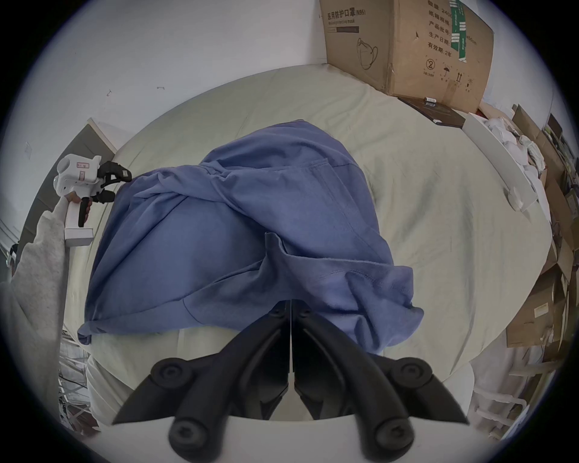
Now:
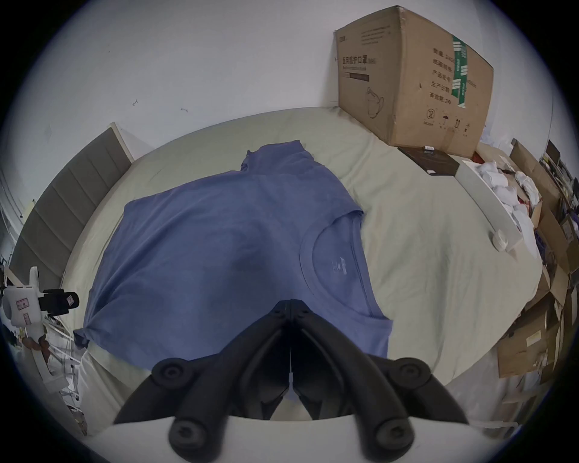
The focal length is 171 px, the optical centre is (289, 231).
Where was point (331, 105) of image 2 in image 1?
[319, 61]
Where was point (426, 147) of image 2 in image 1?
[428, 99]
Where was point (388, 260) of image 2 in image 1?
[407, 212]
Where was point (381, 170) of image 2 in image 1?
[383, 117]
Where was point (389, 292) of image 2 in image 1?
[412, 251]
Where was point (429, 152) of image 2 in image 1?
[431, 104]
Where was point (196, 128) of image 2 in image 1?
[176, 104]
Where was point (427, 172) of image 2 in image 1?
[433, 121]
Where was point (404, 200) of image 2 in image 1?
[413, 147]
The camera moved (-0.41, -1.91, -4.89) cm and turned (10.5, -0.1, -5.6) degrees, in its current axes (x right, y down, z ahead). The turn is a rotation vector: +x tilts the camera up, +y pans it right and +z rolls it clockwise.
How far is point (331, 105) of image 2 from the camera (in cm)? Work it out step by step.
In image 1: (319, 61)
Lens distortion: too large to triangulate
Estimated depth ≈ 82.3 cm
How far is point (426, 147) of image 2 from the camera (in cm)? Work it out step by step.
In image 1: (428, 99)
Lens distortion: too large to triangulate
Estimated depth ≈ 43.5 cm
